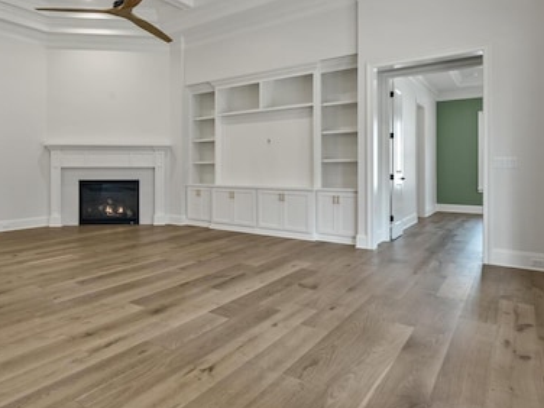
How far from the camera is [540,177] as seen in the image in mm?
4182

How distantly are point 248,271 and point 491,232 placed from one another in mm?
2474

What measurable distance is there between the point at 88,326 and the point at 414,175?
6600 millimetres

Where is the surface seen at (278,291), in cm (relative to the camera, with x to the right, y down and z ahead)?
(2, 68, 328)

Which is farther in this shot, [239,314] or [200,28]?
[200,28]

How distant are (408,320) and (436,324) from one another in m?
0.15

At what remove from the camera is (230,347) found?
2248mm

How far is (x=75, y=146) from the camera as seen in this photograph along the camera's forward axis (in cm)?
612

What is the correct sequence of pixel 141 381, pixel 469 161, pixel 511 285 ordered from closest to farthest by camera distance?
pixel 141 381
pixel 511 285
pixel 469 161

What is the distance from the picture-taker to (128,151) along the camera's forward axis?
21.1 feet

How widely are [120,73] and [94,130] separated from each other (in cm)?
109

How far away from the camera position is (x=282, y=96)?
606 cm

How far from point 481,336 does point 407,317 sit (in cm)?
41

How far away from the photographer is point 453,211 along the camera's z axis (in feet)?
30.7

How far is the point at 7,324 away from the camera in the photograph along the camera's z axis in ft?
7.69

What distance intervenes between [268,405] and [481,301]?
215cm

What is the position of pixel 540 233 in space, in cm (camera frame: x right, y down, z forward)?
(247, 25, 425)

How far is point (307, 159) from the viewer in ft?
18.9

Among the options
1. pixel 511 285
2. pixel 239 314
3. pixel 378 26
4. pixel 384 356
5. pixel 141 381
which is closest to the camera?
pixel 141 381

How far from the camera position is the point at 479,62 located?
178 inches

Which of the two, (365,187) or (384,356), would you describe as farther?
(365,187)

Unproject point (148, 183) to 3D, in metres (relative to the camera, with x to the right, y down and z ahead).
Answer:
(-2.17, -0.37, 6.65)

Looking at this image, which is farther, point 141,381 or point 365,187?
point 365,187
